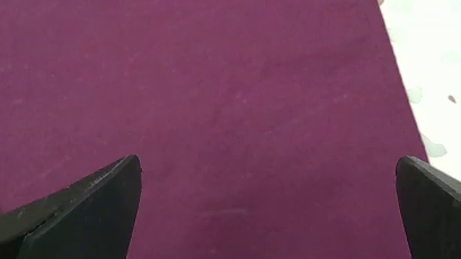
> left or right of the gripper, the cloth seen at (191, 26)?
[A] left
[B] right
[A]
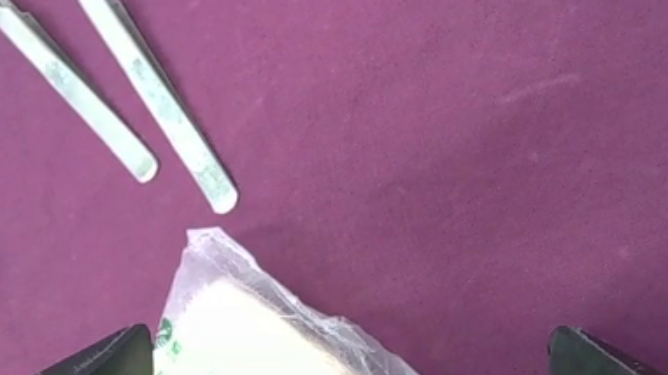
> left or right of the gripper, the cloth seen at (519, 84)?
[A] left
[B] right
[B]
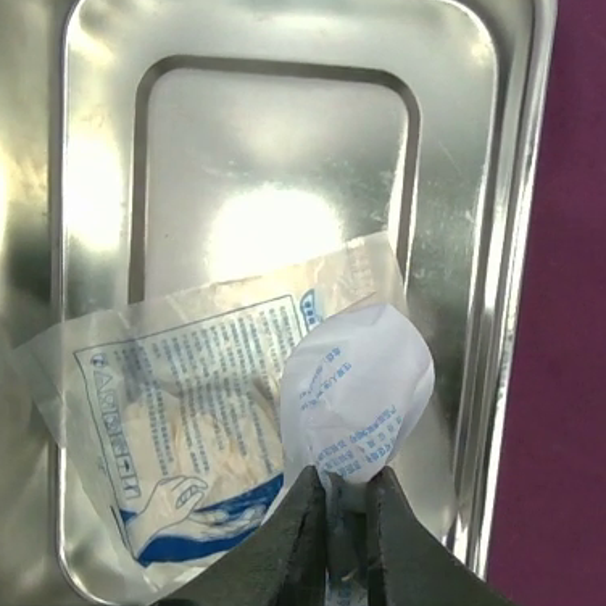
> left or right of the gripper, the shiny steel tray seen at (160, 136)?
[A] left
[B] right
[A]
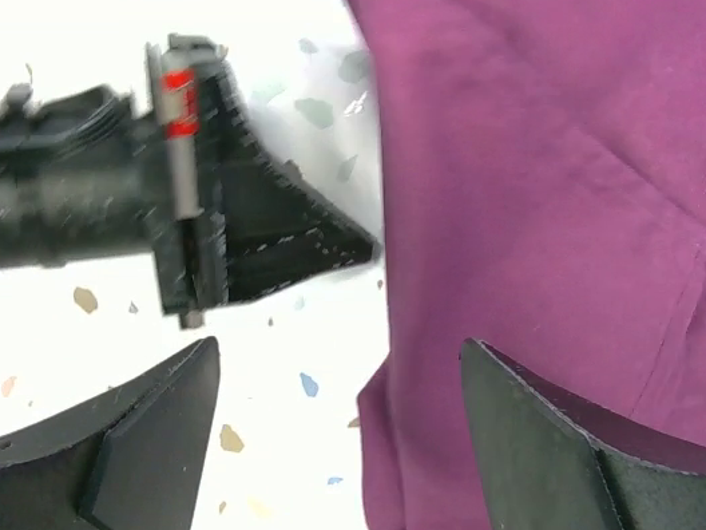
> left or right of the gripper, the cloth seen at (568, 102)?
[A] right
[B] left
[A]
